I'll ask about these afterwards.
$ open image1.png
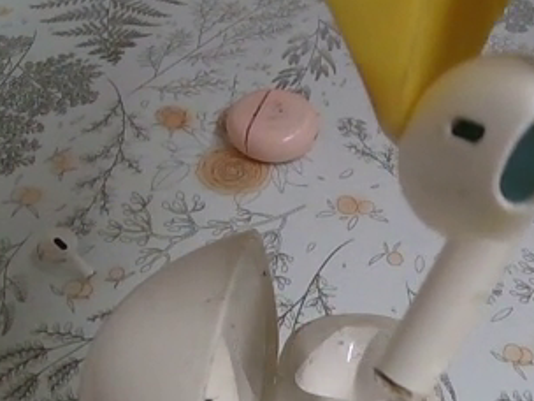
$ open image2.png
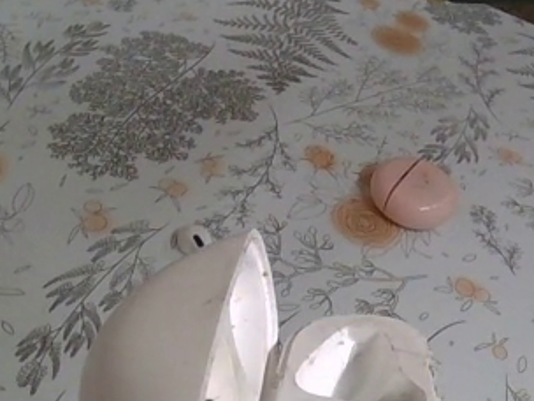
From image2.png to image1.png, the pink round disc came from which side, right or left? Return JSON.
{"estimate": "right"}
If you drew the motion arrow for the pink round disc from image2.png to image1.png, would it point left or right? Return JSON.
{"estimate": "left"}
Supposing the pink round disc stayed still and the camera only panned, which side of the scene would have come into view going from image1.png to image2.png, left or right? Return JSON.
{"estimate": "left"}
